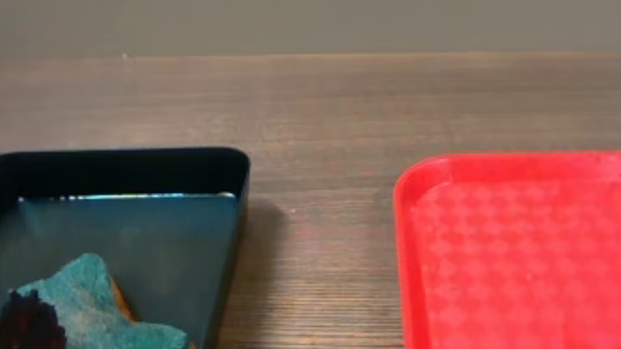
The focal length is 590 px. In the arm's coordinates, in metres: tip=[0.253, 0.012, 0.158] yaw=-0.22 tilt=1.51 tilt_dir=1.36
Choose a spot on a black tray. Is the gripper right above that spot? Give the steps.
Black tray: at (142, 208)
Going straight down, the gripper lands: below the image
Gap right in the image ≈ -0.145 m
Gap up in the image ≈ 0.242 m
Image right, in the arm's axes = (cos(yaw), sin(yaw)) = (cos(-0.22), sin(-0.22)) = (0.976, -0.218)
Image up, in the arm's axes = (-sin(yaw), cos(yaw)) = (0.218, 0.976)
Move = gap right * image right + gap up * image up = -0.145 * (0.976, -0.218) + 0.242 * (0.218, 0.976) = (-0.089, 0.268) m
New position = tip + move = (0.253, 0.012) + (-0.089, 0.268) = (0.164, 0.280) m
Length of the move = sqrt((-0.089)^2 + 0.268^2) = 0.282 m
Lined up (within 0.02 m)? 0.282 >= 0.02, so no
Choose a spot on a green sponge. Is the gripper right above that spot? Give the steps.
Green sponge: at (122, 348)
Going straight down, the gripper lands: below the image
Gap right in the image ≈ -0.105 m
Gap up in the image ≈ 0.107 m
Image right, in the arm's axes = (cos(yaw), sin(yaw)) = (cos(-0.22), sin(-0.22)) = (0.976, -0.218)
Image up, in the arm's axes = (-sin(yaw), cos(yaw)) = (0.218, 0.976)
Move = gap right * image right + gap up * image up = -0.105 * (0.976, -0.218) + 0.107 * (0.218, 0.976) = (-0.079, 0.127) m
New position = tip + move = (0.253, 0.012) + (-0.079, 0.127) = (0.174, 0.139) m
Length of the move = sqrt((-0.079)^2 + 0.127^2) = 0.150 m
Lined up (within 0.02 m)? 0.150 >= 0.02, so no
